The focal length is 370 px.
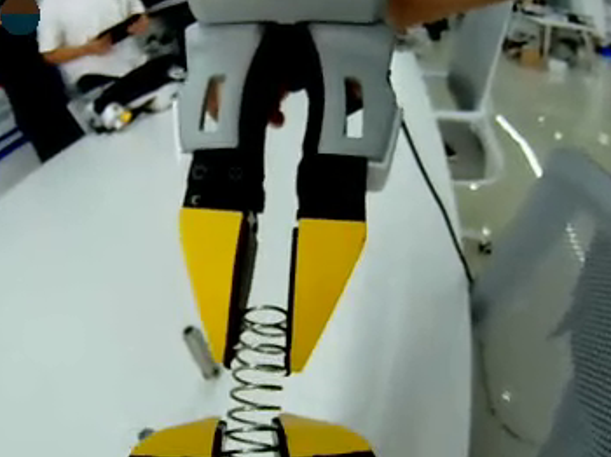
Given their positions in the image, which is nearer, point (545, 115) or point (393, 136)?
point (393, 136)

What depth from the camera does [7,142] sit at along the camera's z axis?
68.61 inches

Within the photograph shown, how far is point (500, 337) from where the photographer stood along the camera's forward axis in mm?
278

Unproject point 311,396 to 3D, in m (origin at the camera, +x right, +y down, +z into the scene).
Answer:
(0.008, 0.130, 0.267)

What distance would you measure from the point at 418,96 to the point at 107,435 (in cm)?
91.0

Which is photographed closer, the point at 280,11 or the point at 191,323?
the point at 280,11

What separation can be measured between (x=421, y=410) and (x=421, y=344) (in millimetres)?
63

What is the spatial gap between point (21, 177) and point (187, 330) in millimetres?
2413

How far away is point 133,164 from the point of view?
77.0 centimetres

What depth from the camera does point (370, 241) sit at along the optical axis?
417mm

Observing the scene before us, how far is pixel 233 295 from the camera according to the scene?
0.108 metres

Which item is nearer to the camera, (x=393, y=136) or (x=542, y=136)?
(x=393, y=136)

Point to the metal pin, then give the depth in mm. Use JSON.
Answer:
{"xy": [198, 351], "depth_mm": 270}

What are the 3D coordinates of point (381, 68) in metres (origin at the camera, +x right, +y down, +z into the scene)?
(0.030, -0.058, 0.126)

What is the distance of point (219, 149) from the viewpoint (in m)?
0.118

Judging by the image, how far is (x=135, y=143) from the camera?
0.921 m

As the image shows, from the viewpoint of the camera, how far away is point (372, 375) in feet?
0.906

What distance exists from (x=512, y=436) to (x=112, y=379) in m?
0.353
